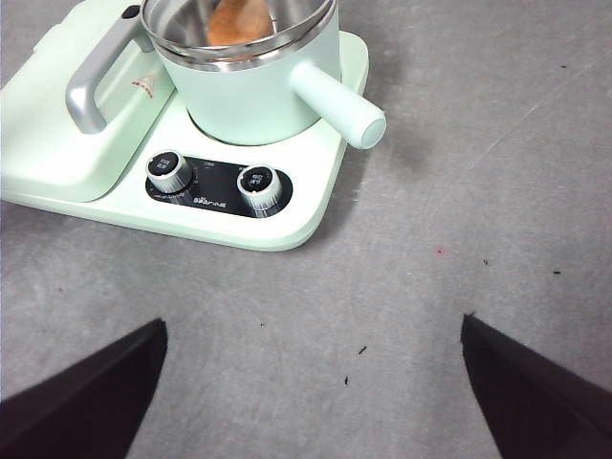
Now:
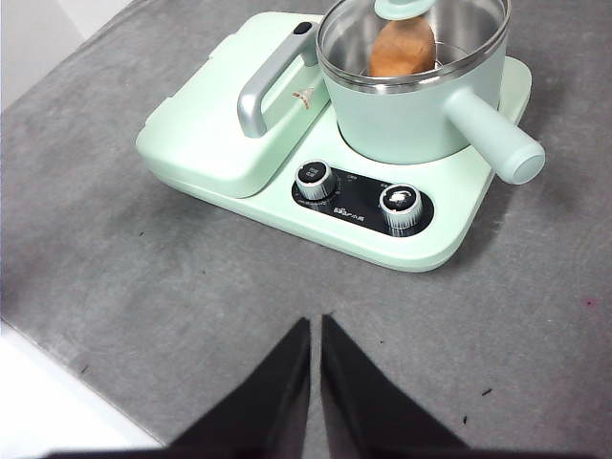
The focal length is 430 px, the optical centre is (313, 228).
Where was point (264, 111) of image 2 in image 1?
[100, 103]
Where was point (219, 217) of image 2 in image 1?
[71, 227]
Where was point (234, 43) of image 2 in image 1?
[60, 33]
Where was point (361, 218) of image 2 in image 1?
[223, 205]
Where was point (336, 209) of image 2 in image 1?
[195, 200]
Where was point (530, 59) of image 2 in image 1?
[367, 34]
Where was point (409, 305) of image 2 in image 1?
[285, 283]
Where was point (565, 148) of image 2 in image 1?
[406, 115]
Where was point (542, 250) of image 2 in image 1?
[396, 210]
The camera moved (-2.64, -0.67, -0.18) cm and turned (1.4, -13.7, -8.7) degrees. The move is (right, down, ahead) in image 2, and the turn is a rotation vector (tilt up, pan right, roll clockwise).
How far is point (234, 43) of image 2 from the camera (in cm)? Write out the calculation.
Same point in image 1: (60, 33)
Lens distortion: small
Corrected for the turn = (60, 33) rotated by (-1.4, 13.7, 8.7) degrees = (212, 38)
Shift in x = 212 − 234 = -22 px
Pixels from centre = 212 − 313 = -101 px
Depth = (focal length × move right − pixels from centre × move ahead) ÷ shift = (430 × (-2.64) − (-101) × (-0.18)) ÷ (-22) = (-1135.2 − 18.18) ÷ (-22) = -1153.38 ÷ (-22) = 52.4 cm
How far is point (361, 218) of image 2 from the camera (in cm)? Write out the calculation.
Same point in image 1: (223, 205)
Lens distortion: small
Corrected for the turn = (223, 205) rotated by (-1.4, 13.7, 8.7) degrees = (330, 211)
Shift in x = 330 − 361 = -31 px
Pixels from centre = 330 − 313 = 17 px
Depth = (focal length × move right − pixels from centre × move ahead) ÷ shift = (430 × (-2.64) − 17 × (-0.18)) ÷ (-31) = (-1135.2 − (-3.06)) ÷ (-31) = -1132.14 ÷ (-31) = 36.5 cm
